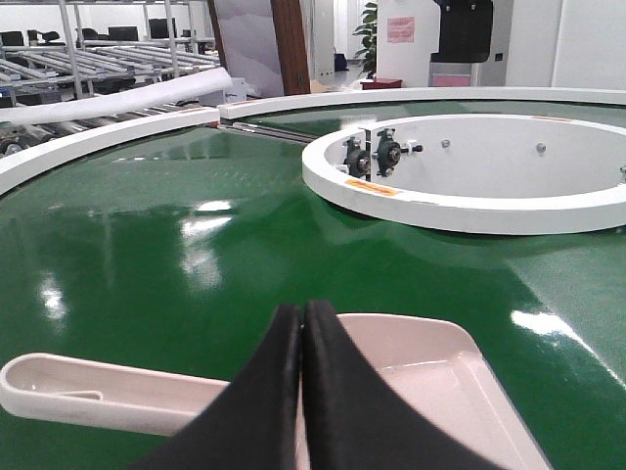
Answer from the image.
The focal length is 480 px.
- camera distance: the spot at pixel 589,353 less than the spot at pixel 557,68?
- yes
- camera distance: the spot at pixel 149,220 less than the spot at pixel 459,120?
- yes
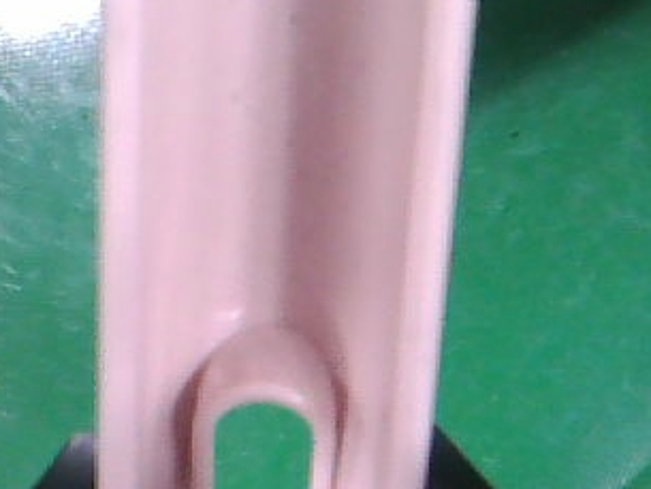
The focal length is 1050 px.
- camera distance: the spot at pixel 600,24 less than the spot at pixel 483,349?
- yes
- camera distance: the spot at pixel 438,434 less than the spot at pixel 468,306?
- yes
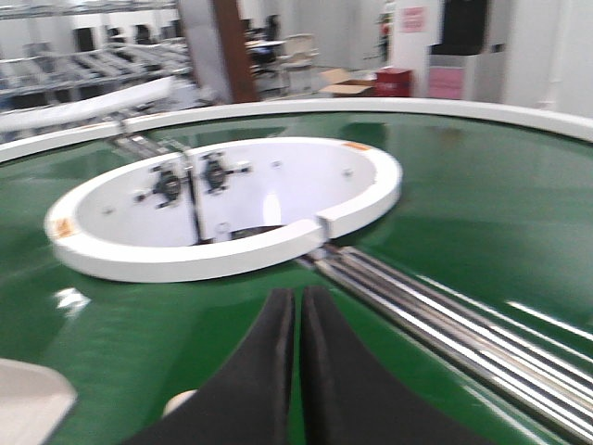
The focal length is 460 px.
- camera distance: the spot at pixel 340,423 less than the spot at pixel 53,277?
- yes
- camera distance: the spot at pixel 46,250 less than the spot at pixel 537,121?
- yes
